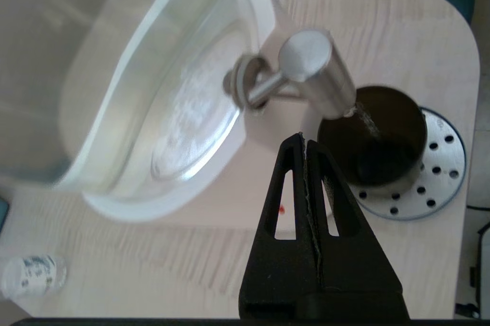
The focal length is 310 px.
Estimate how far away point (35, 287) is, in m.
0.549
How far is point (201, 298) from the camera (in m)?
0.439
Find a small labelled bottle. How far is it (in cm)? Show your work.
Location: (4, 279)
Endpoints: (15, 257), (17, 297)
Size in the image = sqrt((17 - 15)**2 + (297 - 257)**2) = 40 px
True size ~ 6.8 cm
Distance from the camera = focal length * true size / size in the image = 310 * 6.8 / 40 = 52.7 cm
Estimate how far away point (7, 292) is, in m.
0.525
